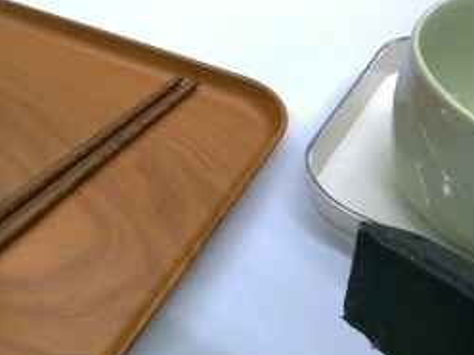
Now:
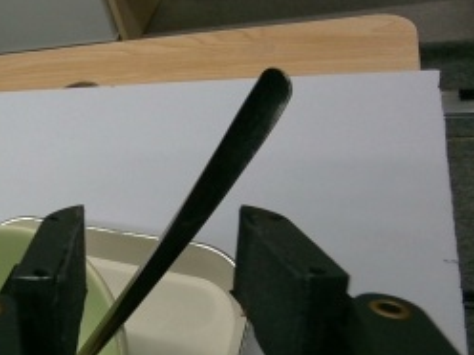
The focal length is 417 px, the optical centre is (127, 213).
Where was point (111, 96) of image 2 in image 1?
out of view
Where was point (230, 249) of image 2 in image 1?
out of view
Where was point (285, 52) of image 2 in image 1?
out of view
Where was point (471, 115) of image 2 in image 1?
out of view
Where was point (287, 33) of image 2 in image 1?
out of view
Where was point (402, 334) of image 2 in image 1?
on the gripper
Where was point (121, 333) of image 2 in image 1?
moved
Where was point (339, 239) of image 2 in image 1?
out of view
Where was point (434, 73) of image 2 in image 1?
out of view
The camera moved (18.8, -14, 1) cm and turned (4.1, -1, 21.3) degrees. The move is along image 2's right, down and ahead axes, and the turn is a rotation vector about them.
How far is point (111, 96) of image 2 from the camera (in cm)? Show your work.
Match in image 1: out of view, so can't triangulate
Depth by eye ≈ 30.1 cm
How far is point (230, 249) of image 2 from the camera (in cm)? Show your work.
Match in image 1: out of view, so can't triangulate
Depth by eye ≈ 19.5 cm
